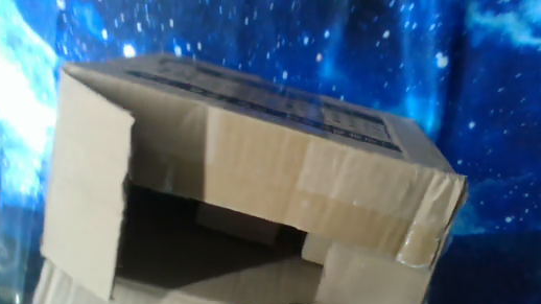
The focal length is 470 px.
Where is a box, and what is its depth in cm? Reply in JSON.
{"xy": [180, 129], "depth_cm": 23.7}
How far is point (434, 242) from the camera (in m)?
0.244
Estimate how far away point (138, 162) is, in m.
0.248
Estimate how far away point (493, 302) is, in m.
0.413
